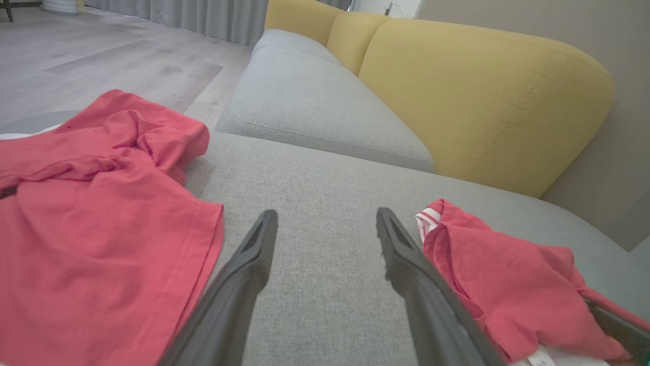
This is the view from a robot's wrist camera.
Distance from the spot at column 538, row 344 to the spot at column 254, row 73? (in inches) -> 34.6 inches.
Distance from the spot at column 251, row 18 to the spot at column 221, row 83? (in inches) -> 76.0 inches.
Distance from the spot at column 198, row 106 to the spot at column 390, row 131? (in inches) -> 43.6 inches.
